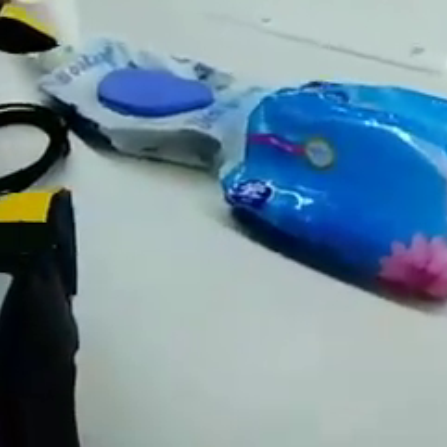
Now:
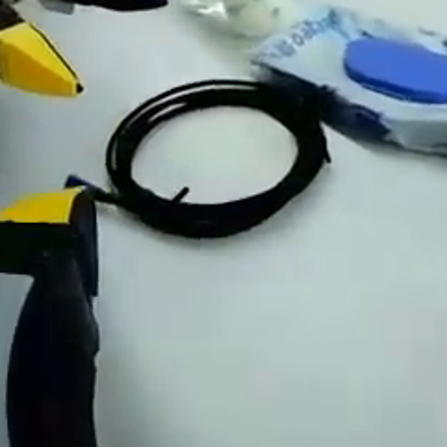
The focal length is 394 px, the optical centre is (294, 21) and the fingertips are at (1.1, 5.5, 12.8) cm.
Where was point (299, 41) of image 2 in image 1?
[75, 72]
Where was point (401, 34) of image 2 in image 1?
[157, 62]
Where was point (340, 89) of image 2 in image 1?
[81, 107]
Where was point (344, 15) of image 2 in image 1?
[116, 49]
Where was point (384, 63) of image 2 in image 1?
[125, 87]
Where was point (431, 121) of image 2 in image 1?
[133, 129]
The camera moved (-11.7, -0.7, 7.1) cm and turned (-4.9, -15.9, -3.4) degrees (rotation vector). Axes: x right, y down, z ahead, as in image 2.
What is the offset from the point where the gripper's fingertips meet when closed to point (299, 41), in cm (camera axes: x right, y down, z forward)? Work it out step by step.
Match in image 1: (75, 72)
Lens distortion: too large to triangulate
Depth ≈ 31.1 cm
Right of the camera = (x - centre x) * depth / focal length = (299 - 294) * 31.1 / 394 = 0.4 cm
Down from the camera = (y - centre y) * depth / focal length = (41 - 21) * 31.1 / 394 = 1.6 cm
Offset = (right, down, depth) - fingertips = (0.4, 1.6, 31.1) - (1.1, 5.5, 12.8) = (-0.7, -3.9, 18.3) cm
Between the fingers? no
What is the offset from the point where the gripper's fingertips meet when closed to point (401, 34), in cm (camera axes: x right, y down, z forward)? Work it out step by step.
Match in image 1: (157, 62)
Lens distortion: too large to triangulate
Depth ≈ 31.4 cm
Right of the camera ≈ 8.8 cm
Down from the camera ≈ 1.0 cm
Offset = (right, down, depth) - fingertips = (8.8, 1.0, 31.4) - (1.1, 5.5, 12.8) = (7.7, -4.5, 18.6) cm
Between the fingers? no
